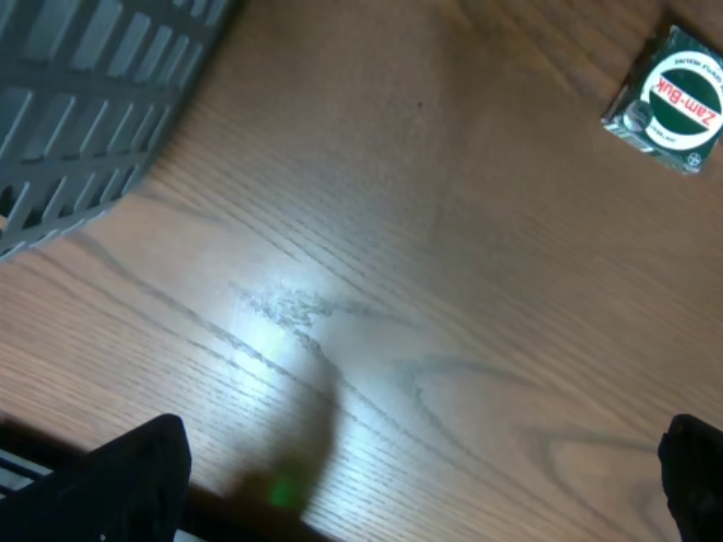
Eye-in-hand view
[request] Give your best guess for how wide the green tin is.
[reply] 6.5 centimeters.
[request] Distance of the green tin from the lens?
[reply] 28.9 centimeters.
